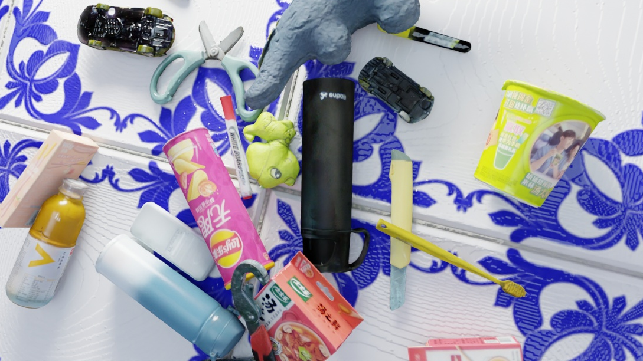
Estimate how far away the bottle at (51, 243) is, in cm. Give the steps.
Edge pixels: (77, 179), (22, 306)
Physical span across the view ≈ 20.2 cm
Apparent span = √((77 - 22)² + (306 - 179)²) = 138 px
Focal length ≈ 540 px
Depth = focal length × physical span / apparent span = 540 × 20.2 / 138 = 79.0 cm
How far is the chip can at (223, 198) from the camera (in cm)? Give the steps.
Edge pixels: (201, 127), (268, 270)
Physical span across the view ≈ 21.2 cm
Apparent span = √((268 - 201)² + (270 - 127)²) = 158 px
Depth = focal length × physical span / apparent span = 540 × 21.2 / 158 = 72.5 cm
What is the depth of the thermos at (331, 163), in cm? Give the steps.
Edge pixels: (320, 78), (338, 272)
Physical span across the view ≈ 25.3 cm
Apparent span = √((338 - 320)² + (272 - 78)²) = 195 px
Depth = focal length × physical span / apparent span = 540 × 25.3 / 195 = 70.1 cm
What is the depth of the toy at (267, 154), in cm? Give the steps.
Edge pixels: (269, 112), (269, 188)
Physical span across the view ≈ 10.4 cm
Apparent span = 188 - 112 = 76 px
Depth = focal length × physical span / apparent span = 540 × 10.4 / 76 = 73.9 cm
